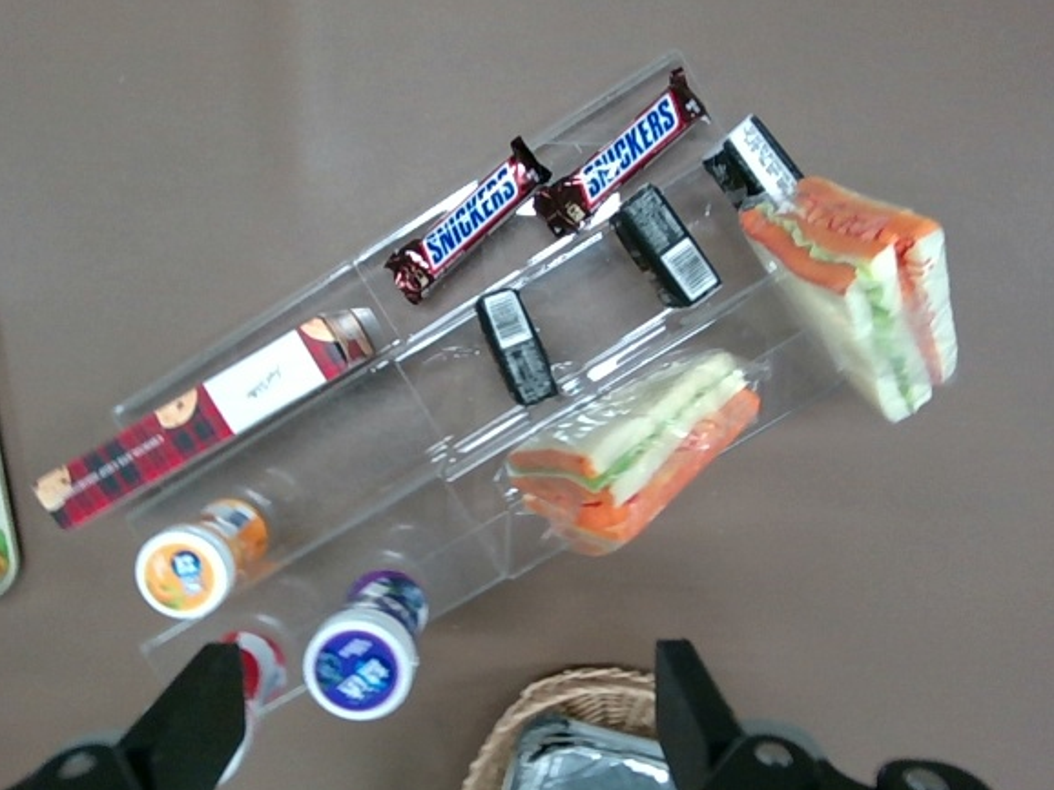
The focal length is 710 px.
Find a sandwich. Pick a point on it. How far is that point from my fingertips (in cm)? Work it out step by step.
Where the fingertips would meet: at (456, 647), depth ≈ 15.5 cm
Sandwich: at (599, 473), depth ≈ 31.4 cm
Forward = object depth - fingertip depth = 31.4 - 15.5 = 15.9 cm
Right of the fingertips ≈ 5.4 cm
Down from the fingertips ≈ -2.3 cm
Straight-line distance = √(forward² + right² + down²) = √(15.9² + 5.4² + (-2.3)²) = 16.9 cm
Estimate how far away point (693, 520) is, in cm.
57.9
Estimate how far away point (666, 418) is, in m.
0.36
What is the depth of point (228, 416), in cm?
46.6
